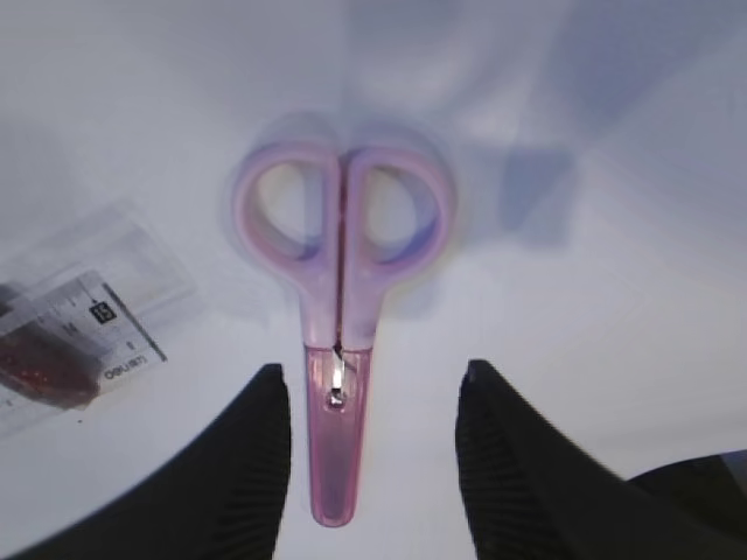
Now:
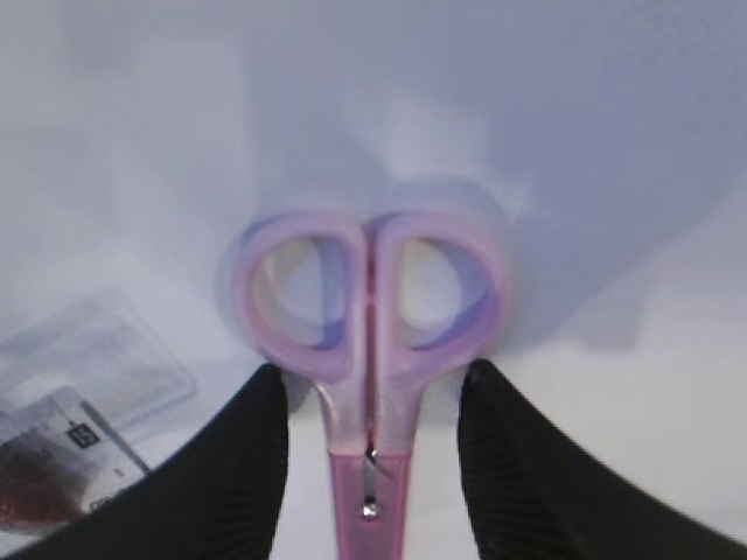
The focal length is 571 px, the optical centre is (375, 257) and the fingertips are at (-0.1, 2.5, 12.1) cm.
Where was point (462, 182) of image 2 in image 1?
[417, 121]
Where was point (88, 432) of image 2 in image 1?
[107, 309]
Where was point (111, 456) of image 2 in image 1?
[125, 331]
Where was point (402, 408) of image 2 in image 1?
[365, 310]
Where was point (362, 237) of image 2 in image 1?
[337, 165]
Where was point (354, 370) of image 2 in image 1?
[327, 276]
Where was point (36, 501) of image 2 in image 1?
[60, 370]
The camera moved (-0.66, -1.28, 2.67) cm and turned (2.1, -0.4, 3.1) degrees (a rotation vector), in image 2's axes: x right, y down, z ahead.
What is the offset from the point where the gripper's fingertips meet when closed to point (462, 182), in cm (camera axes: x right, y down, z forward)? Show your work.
Same point in image 1: (417, 121)
Lens distortion: small
Without the rotation = (417, 121) rotated by (-2.1, 0.4, -3.1) degrees = (414, 141)
Parallax in x = 414 - 462 = -48 px
Pixels from centre = 414 - 375 = 39 px
Depth = (focal length * move right - pixels from centre * move ahead) / parallax = (571 * (-0.66) - 39 * 2.67) / (-48) = (-376.86 - 104.13) / (-48) = -480.99 / (-48) = 10.0 cm
Right of the camera = (x - centre x) * depth / focal length = (462 - 375) * 10.0 / 571 = 1.5 cm
Down from the camera = (y - centre y) * depth / focal length = (182 - 257) * 10.0 / 571 = -1.3 cm
From the fingertips = (right, down, depth) - fingertips = (1.5, -1.3, 10.0) - (-0.1, 2.5, 12.1) = (1.6, -3.8, -2.1) cm
Between the fingers? no
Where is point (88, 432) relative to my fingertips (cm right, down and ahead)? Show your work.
Same point in image 1: (107, 309)
Lens distortion: small
Without the rotation = (107, 309) rotated by (-2.1, 0.4, -3.1) degrees = (114, 344)
Parallax in y = 344 - 432 = -88 px
Pixels from centre = 344 - 257 = 87 px
Depth = (focal length * move down - pixels from centre * move ahead) / parallax = (571 * (-1.28) - 87 * 2.67) / (-88) = (-730.88 - 232.29) / (-88) = -963.17 / (-88) = 10.9 cm
Right of the camera = (x - centre x) * depth / focal length = (88 - 375) * 10.9 / 571 = -5.5 cm
Down from the camera = (y - centre y) * depth / focal length = (432 - 257) * 10.9 / 571 = 3.3 cm
From the fingertips = (right, down, depth) - fingertips = (-5.5, 3.3, 10.9) - (-0.1, 2.5, 12.1) = (-5.4, 0.8, -1.2) cm
Between the fingers? no
